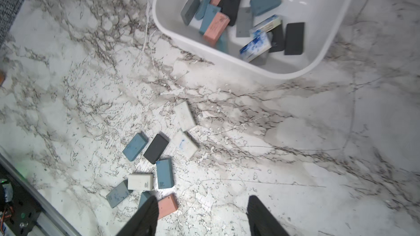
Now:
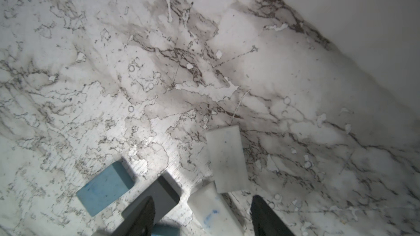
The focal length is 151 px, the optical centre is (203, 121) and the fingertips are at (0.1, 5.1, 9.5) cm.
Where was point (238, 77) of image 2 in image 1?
[183, 83]
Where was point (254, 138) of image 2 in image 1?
[195, 105]
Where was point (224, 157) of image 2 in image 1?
[182, 114]
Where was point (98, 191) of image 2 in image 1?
[132, 147]
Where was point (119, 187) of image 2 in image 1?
[141, 142]
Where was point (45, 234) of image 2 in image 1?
[106, 184]
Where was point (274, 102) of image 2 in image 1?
[199, 89]
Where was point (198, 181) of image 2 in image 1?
[175, 132]
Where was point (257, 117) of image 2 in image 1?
[194, 97]
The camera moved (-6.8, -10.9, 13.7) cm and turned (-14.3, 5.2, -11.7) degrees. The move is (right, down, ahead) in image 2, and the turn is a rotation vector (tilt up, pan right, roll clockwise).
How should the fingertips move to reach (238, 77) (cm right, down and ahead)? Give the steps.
Same point in image 1: (183, 83)
Lens distortion: small
Without the rotation = (183, 83) rotated by (14.3, -5.2, 11.7) degrees = (179, 33)
Parallax in x = 179 - 238 = -59 px
Pixels from centre = 179 - 203 = -24 px
Depth = (focal length · move right - pixels from centre · move ahead) / parallax = (151 · (-6.8) - (-24) · 13.7) / (-59) = (-1026.8 - (-328.8)) / (-59) = -698 / (-59) = 11.8 cm
Right of the camera ≈ 2.7 cm
Down from the camera ≈ -3.2 cm
Offset = (right, down, depth) - fingertips = (2.7, -3.2, 11.8) - (0.1, 5.1, 9.5) = (2.6, -8.3, 2.3) cm
Between the fingers? no
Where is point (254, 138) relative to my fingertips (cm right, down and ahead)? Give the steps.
Same point in image 1: (195, 105)
Lens distortion: small
Without the rotation = (195, 105) rotated by (14.3, -5.2, 11.7) degrees = (188, 62)
Parallax in y = 62 - 138 = -76 px
Pixels from centre = 62 - 121 = -59 px
Depth = (focal length · move down - pixels from centre · move ahead) / parallax = (151 · (-10.9) - (-59) · 13.7) / (-76) = (-1645.9 - (-808.3)) / (-76) = -837.6 / (-76) = 11.0 cm
Right of the camera = (x - centre x) · depth / focal length = (254 - 203) · 11.0 / 151 = 3.7 cm
Down from the camera = (y - centre y) · depth / focal length = (138 - 121) · 11.0 / 151 = 1.2 cm
Offset = (right, down, depth) - fingertips = (3.7, 1.2, 11.0) - (0.1, 5.1, 9.5) = (3.6, -3.9, 1.5) cm
Between the fingers? no
